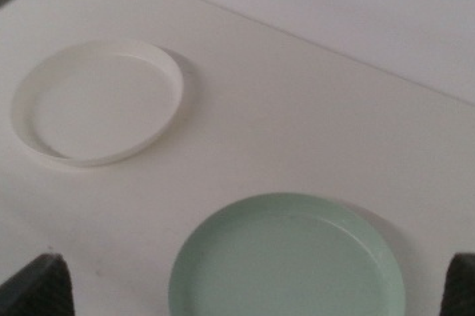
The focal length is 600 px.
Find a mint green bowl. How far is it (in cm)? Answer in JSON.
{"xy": [287, 299], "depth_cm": 49.0}
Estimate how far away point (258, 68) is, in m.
0.68
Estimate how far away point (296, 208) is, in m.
0.54
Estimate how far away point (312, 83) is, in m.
0.66
